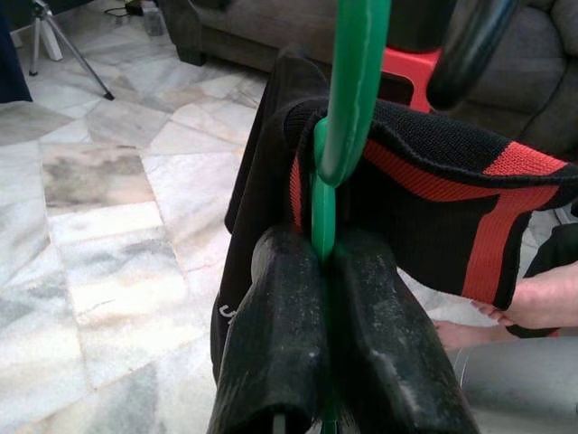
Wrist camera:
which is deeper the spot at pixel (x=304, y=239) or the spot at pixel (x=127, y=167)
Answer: The spot at pixel (x=127, y=167), by depth.
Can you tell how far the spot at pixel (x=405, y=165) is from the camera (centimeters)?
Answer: It's roughly 8.6 cm from the lens.
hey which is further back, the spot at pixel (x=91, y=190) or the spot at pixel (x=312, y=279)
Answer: Farther: the spot at pixel (x=91, y=190)
